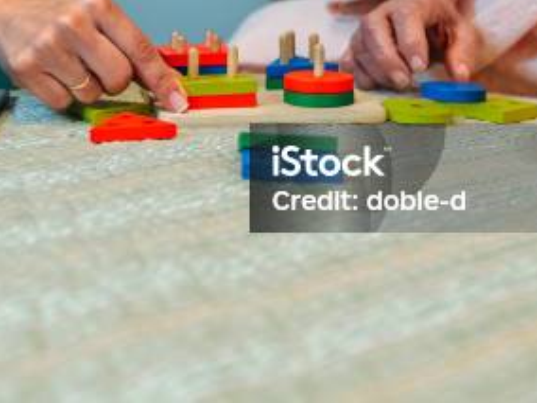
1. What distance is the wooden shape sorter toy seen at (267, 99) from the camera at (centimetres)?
Roughly 145.3 centimetres.
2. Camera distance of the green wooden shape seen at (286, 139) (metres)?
About 1.254 metres from the camera.
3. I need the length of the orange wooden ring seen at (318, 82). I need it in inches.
About 2.1 inches, I think.
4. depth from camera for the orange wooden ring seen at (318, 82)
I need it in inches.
Looks like 55.4 inches.
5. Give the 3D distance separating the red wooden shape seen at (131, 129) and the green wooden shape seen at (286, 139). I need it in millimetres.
It comes to 141 millimetres.
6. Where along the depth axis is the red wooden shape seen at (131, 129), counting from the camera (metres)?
It's roughly 1.347 metres from the lens.
